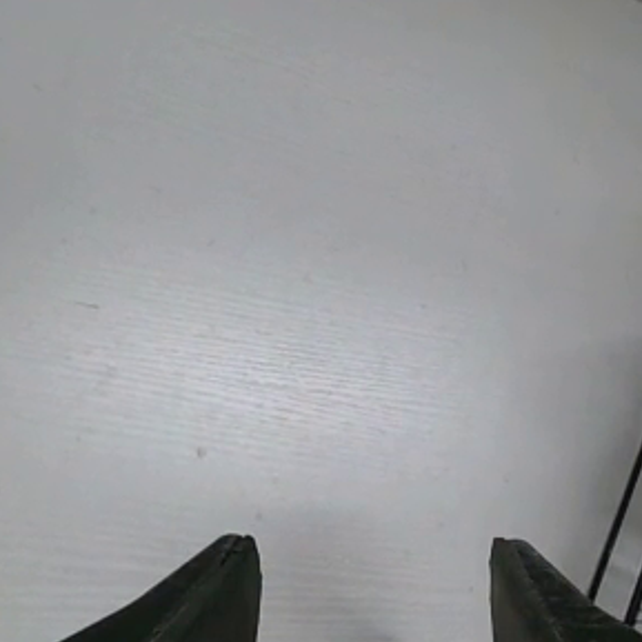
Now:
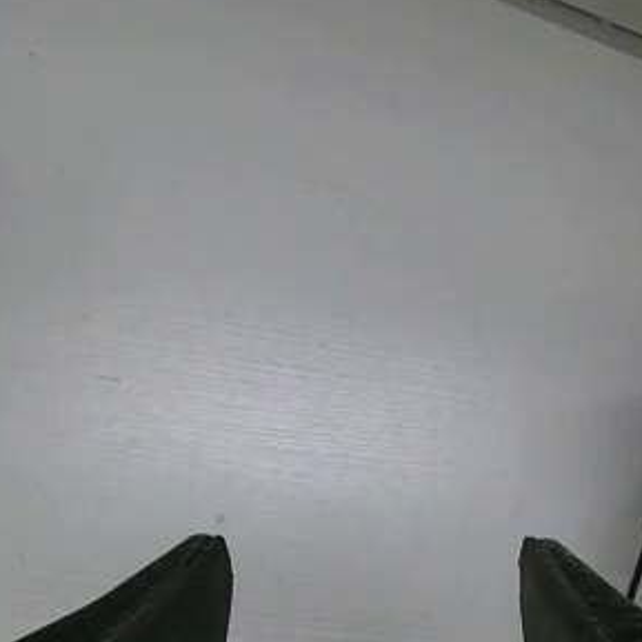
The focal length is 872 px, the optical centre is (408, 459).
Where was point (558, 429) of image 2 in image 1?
[543, 371]
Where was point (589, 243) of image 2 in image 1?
[578, 184]
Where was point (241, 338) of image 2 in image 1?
[222, 268]
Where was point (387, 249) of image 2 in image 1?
[373, 183]
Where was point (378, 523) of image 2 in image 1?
[361, 460]
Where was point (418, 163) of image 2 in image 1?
[406, 95]
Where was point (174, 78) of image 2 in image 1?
out of view
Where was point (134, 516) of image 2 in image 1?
[112, 446]
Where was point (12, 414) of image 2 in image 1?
out of view
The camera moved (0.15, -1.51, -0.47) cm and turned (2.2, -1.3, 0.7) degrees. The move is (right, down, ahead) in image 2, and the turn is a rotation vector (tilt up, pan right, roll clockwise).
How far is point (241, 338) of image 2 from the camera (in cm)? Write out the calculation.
In image 1: (222, 268)
Lens distortion: small
Without the rotation = (222, 268) rotated by (-2.2, 1.3, -0.7) degrees = (242, 306)
Shift in y = 306 - 338 = -32 px
Pixels from centre = 306 - 459 = -153 px
Depth = (focal length * move down - pixels from centre * move ahead) / shift = (872 * (-1.51) - (-153) * (-0.47)) / (-32) = (-1316.72 - 71.91) / (-32) = -1388.63 / (-32) = 43.4 cm
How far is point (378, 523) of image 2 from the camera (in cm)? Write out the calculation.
In image 1: (361, 460)
Lens distortion: small
Without the rotation = (361, 460) rotated by (-2.2, 1.3, -0.7) degrees = (381, 494)
Shift in y = 494 - 523 = -29 px
Pixels from centre = 494 - 459 = 35 px
Depth = (focal length * move down - pixels from centre * move ahead) / shift = (872 * (-1.51) - 35 * (-0.47)) / (-29) = (-1316.72 - (-16.45)) / (-29) = -1300.27 / (-29) = 44.8 cm
